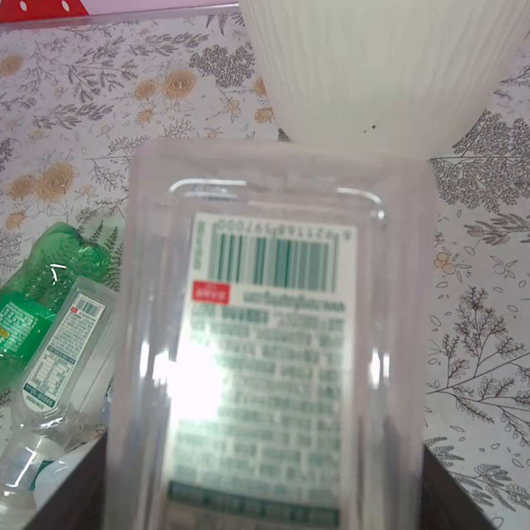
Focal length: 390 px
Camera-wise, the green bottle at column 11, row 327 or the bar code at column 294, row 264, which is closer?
The bar code
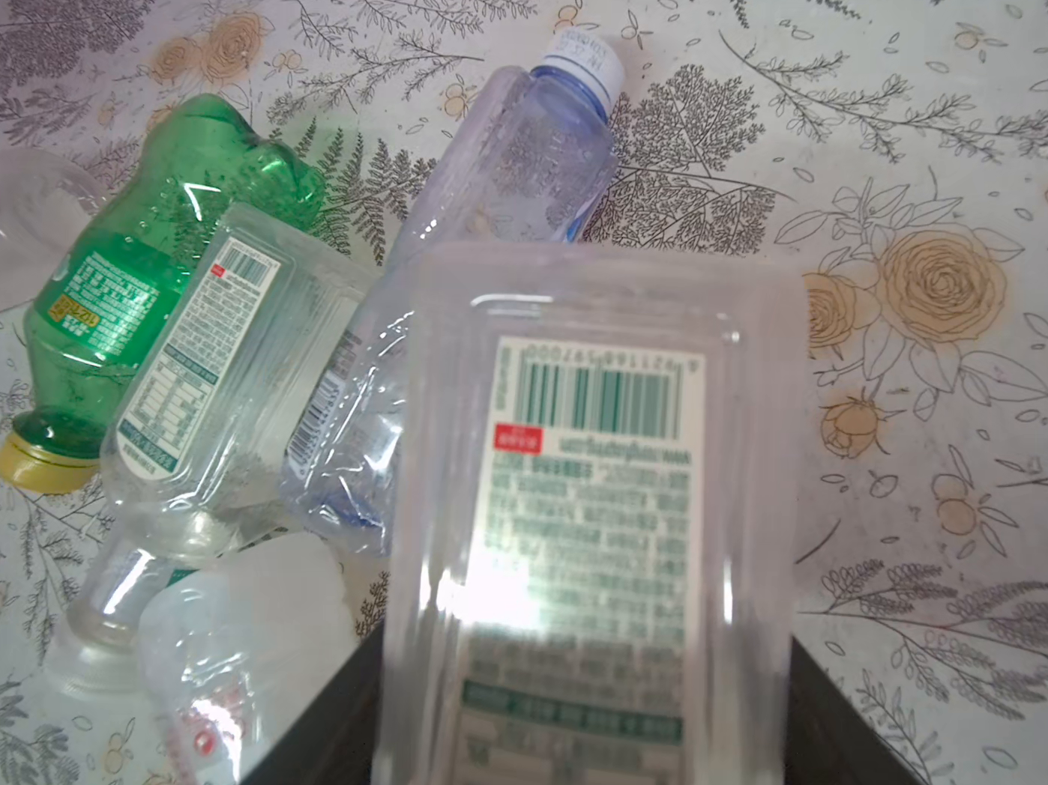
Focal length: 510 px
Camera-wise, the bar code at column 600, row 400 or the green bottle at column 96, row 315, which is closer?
The bar code
